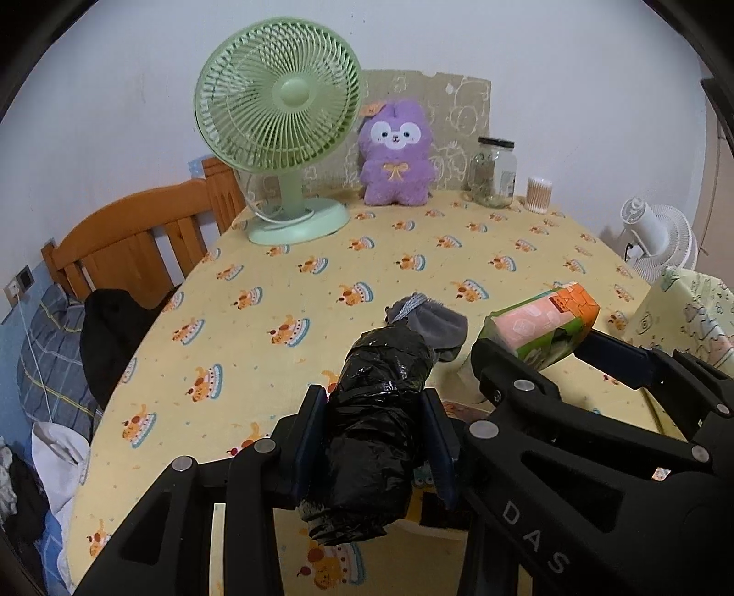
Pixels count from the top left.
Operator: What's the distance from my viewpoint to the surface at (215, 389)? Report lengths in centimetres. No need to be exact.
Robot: 20 cm.
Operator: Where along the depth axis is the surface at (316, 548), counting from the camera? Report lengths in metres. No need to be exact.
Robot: 0.11 m.
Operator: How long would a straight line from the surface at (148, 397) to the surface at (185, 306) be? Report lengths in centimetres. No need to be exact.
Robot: 13 cm.
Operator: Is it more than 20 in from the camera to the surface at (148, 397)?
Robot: No.
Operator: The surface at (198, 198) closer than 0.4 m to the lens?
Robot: No.
